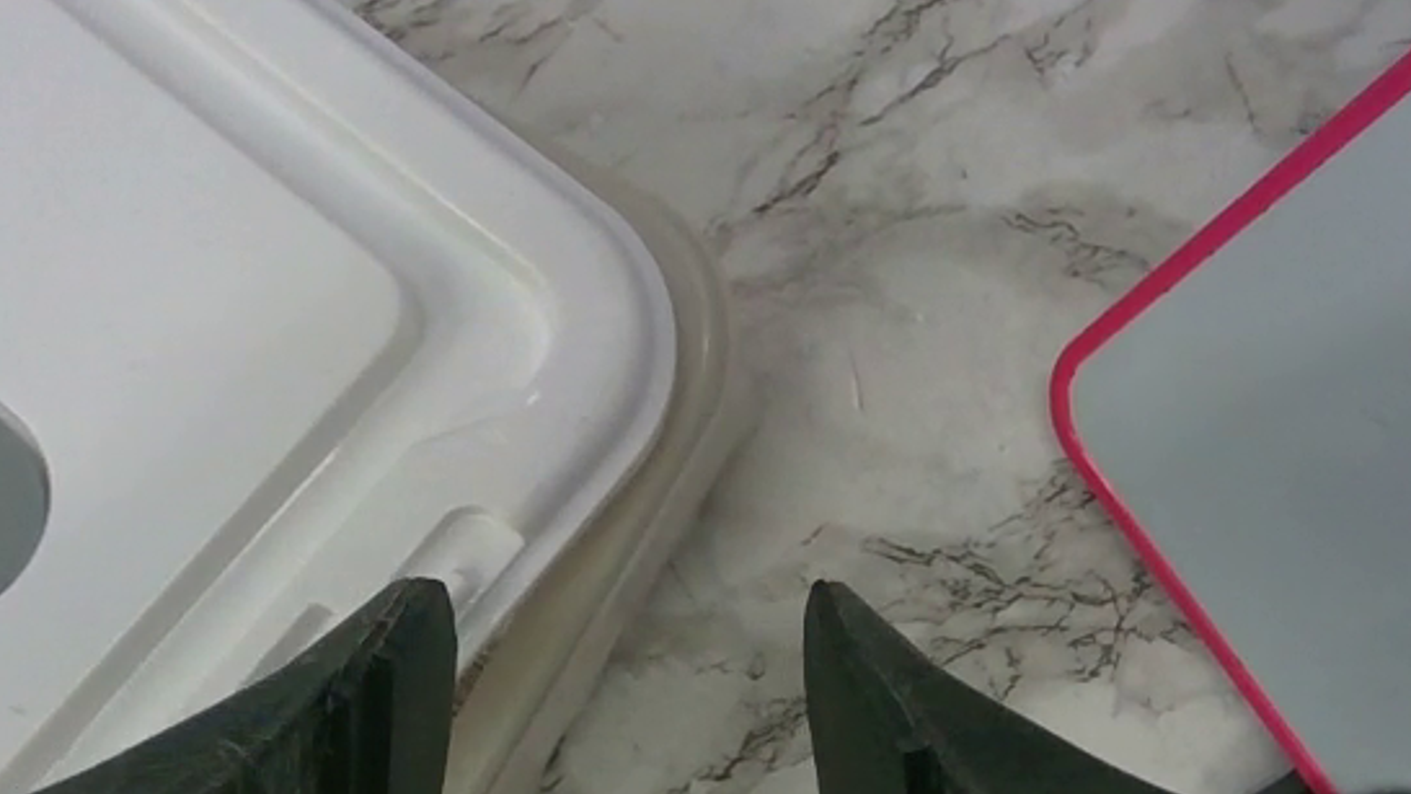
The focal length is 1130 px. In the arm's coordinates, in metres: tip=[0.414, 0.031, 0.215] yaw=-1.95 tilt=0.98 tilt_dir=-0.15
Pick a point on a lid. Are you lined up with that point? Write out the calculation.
Lid: at (107, 334)
Going straight down, the gripper lands at: (870, 565)
Offset right in the image ≈ -0.087 m
Offset up in the image ≈ 0.042 m
Image right, in the arm's axes = (cos(yaw), sin(yaw)) = (cos(-1.95), sin(-1.95)) = (-0.370, -0.929)
Image up, in the arm's axes = (-sin(yaw), cos(yaw)) = (0.929, -0.370)
Move = offset right × image right + offset up × image up = -0.087 × (-0.370, -0.929) + 0.042 × (0.929, -0.370) = (0.071, 0.065) m
Goal = tip + move = (0.414, 0.031) + (0.071, 0.065) = (0.485, 0.096) m
Distance to move = √(0.071² + 0.065²) = 0.096 m
Lined up (within 0.02 m)? 0.096 ≥ 0.02, so no
